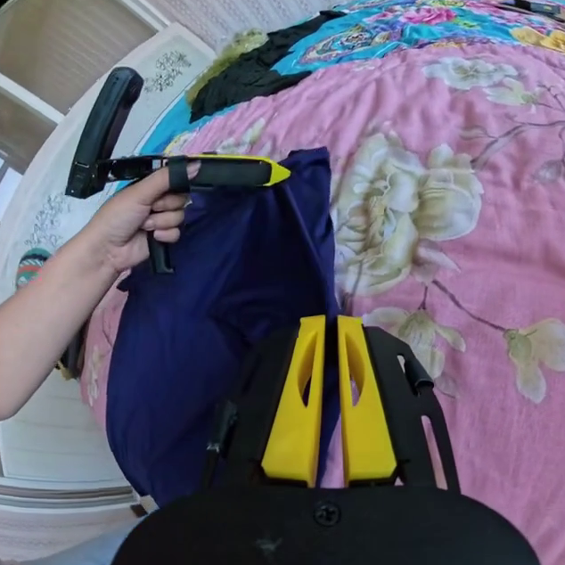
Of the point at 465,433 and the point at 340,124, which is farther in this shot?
the point at 340,124

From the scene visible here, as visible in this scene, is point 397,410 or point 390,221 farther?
point 390,221

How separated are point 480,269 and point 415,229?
2.51 inches

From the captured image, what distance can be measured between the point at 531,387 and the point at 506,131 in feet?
0.776

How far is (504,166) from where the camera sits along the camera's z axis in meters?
0.153

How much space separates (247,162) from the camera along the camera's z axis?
206 millimetres

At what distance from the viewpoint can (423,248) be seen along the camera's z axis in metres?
0.175

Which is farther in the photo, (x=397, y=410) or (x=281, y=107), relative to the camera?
(x=281, y=107)

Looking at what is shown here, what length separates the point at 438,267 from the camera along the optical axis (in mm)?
161

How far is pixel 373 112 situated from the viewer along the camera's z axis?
10.37 inches

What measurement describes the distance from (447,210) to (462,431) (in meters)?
0.169

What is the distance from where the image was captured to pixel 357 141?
26.3 centimetres

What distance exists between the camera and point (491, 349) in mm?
116

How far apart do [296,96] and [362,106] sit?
0.168m

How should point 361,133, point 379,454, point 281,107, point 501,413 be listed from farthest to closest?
1. point 281,107
2. point 361,133
3. point 501,413
4. point 379,454

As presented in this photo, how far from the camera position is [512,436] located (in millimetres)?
86

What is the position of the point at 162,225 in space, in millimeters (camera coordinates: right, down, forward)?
(-110, -54, 217)

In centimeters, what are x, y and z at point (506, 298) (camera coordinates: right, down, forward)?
(14.7, 0.5, 12.2)

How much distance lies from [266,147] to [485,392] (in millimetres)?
406

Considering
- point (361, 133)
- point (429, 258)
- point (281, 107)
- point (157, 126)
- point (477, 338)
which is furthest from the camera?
point (157, 126)

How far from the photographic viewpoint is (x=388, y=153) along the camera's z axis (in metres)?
0.233

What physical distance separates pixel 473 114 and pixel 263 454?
333 mm

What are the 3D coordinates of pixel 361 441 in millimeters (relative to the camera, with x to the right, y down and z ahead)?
(21, 43, 57)
